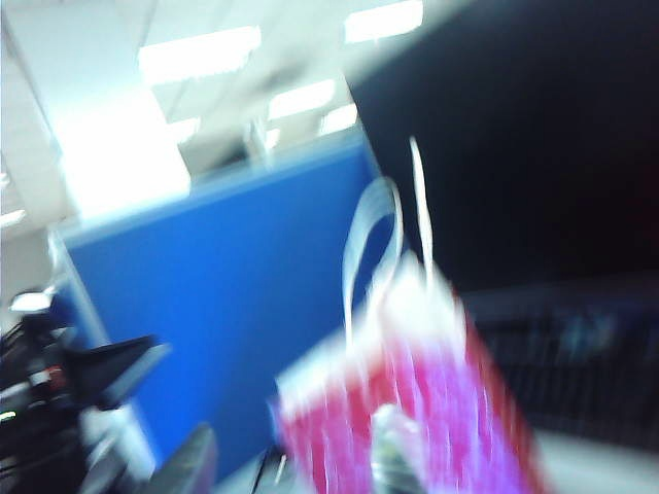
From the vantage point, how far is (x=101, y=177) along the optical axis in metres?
2.946

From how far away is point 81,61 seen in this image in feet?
9.687

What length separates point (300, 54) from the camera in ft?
17.925

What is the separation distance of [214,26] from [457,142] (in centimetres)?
421.1

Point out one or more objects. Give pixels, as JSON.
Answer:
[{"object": "bag", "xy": [412, 412]}]

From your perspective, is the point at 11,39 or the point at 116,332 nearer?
the point at 116,332

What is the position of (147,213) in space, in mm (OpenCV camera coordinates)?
(-301, -51, 753)

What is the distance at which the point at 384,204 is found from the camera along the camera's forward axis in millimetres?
1004

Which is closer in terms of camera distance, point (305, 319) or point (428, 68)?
point (428, 68)

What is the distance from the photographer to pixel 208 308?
784 mm

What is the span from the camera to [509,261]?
1.903 ft

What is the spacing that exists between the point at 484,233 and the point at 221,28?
14.215 ft

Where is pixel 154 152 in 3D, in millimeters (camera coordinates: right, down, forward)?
(-1201, -617, 3127)

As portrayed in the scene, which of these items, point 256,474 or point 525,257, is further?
point 256,474

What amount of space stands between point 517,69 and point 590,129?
0.097m

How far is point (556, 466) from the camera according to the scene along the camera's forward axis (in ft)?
1.648

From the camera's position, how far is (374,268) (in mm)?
970

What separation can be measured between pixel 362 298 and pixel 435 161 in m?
0.412
